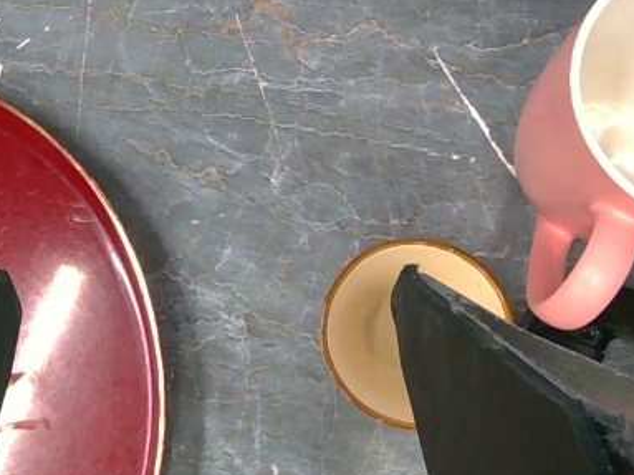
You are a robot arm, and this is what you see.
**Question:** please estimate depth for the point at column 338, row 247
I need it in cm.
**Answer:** about 30.9 centimeters

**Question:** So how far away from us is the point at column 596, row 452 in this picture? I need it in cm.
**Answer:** about 7.7 centimeters

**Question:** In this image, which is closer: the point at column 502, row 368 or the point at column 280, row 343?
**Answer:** the point at column 502, row 368

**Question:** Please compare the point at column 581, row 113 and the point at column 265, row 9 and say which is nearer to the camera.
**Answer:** the point at column 581, row 113

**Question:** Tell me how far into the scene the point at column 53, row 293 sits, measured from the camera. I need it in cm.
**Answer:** about 30.2 centimeters

